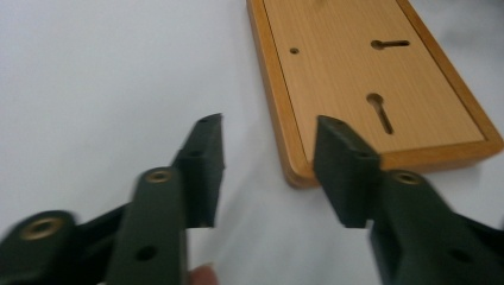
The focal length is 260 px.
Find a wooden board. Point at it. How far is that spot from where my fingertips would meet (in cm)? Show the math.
Where the fingertips would meet: at (263, 131), depth ≈ 10.8 cm
Wooden board: at (331, 74), depth ≈ 15.7 cm
Ahead = object depth − fingertip depth = 15.7 − 10.8 = 4.9 cm
Right of the fingertips ≈ 4.3 cm
Down from the fingertips ≈ -3.7 cm
Distance = √(ahead² + right² + down²) = √(4.9² + 4.3² + (-3.7)²) = 7.5 cm
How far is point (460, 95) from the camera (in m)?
0.152
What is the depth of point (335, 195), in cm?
9.0
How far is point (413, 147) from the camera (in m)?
0.136
